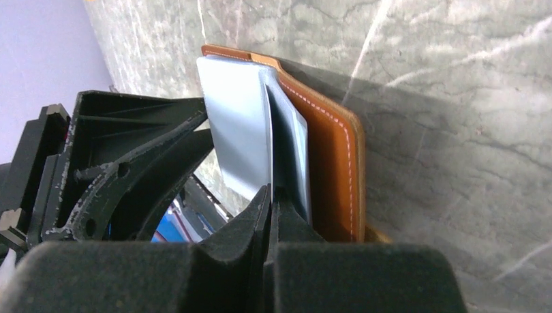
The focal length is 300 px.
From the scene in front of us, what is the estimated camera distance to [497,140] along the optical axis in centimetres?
7.6

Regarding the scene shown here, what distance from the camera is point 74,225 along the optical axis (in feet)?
0.41

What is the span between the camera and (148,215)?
0.18m

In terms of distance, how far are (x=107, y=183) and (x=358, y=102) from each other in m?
0.12

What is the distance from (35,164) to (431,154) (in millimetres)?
178

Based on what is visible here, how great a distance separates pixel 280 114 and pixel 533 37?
88mm

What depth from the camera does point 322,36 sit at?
0.11 meters

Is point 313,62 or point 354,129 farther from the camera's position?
point 313,62

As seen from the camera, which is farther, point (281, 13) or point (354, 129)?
point (281, 13)

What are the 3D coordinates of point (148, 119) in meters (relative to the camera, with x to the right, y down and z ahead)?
(-0.081, -0.024, 0.191)

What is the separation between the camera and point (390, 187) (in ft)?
0.37

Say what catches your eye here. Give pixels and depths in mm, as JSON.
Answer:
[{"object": "holder", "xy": [336, 156], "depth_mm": 109}]

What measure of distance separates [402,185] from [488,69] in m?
0.05

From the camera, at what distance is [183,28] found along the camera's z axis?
21.8 centimetres

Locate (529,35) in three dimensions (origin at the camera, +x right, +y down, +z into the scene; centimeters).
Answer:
(5.7, -2.7, 6.3)

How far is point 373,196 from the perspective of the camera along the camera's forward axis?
12.2 cm

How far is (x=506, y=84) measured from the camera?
0.07m

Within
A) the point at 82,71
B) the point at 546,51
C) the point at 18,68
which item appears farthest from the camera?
the point at 82,71
